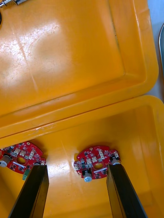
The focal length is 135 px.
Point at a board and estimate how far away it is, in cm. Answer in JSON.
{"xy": [97, 162], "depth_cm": 26.1}
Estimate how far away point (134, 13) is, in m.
0.15
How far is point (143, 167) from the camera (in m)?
0.28
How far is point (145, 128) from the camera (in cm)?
22.0
